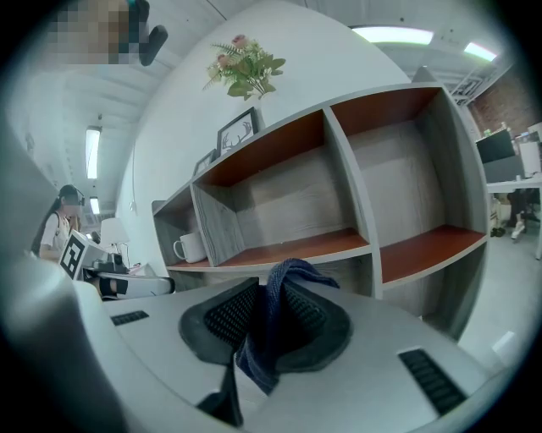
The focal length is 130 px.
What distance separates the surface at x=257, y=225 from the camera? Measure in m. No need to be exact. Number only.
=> 0.36
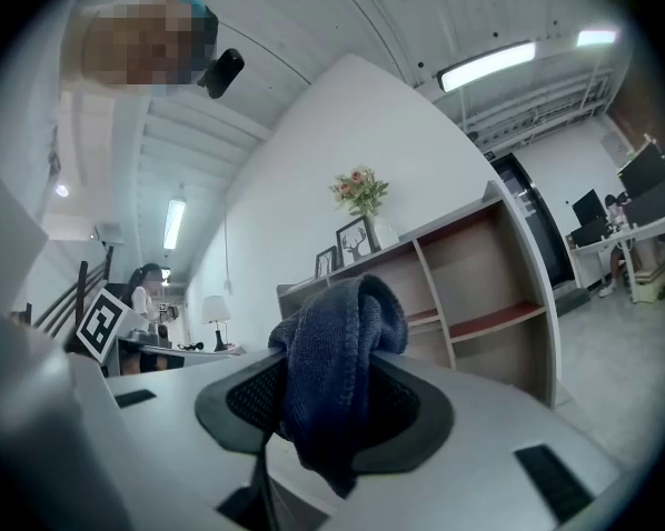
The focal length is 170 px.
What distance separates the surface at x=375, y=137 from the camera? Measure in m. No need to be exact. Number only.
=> 0.65
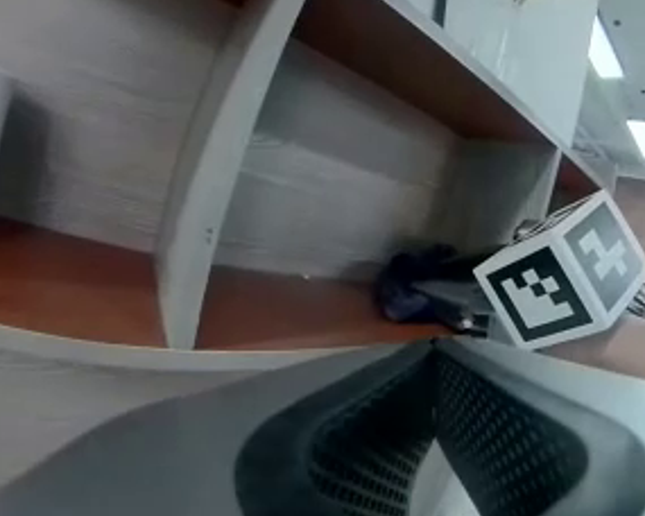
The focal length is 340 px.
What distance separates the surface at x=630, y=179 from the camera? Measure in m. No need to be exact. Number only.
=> 3.46
